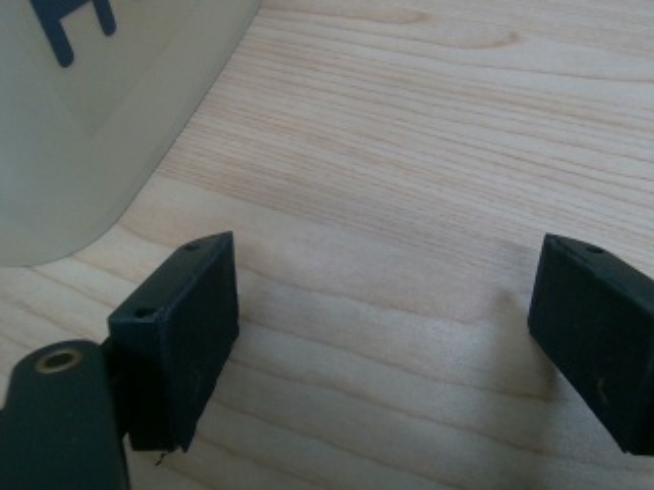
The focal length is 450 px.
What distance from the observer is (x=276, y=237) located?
4.55 inches

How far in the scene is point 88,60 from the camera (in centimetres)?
9.2

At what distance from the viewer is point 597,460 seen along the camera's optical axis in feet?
0.285

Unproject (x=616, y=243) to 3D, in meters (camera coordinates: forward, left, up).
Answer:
(0.111, -0.074, 0.000)

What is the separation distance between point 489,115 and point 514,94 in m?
0.013

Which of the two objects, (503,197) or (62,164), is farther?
(503,197)

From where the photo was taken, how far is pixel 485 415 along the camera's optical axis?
9.2cm

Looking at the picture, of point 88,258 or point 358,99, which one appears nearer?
point 88,258

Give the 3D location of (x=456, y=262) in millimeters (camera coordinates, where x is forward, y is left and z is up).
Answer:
(110, -33, -4)

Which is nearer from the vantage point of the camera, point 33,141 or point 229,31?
point 33,141

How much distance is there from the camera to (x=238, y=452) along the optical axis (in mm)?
91

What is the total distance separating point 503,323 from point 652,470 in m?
0.037

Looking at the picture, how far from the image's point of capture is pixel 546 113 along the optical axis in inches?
5.23

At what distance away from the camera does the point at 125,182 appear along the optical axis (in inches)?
4.63

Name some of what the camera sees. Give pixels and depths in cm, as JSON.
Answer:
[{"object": "pale curved wall", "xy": [31, 131], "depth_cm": 8.7}]

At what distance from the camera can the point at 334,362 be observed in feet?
0.325

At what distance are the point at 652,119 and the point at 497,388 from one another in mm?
99

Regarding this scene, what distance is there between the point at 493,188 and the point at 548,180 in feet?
0.053
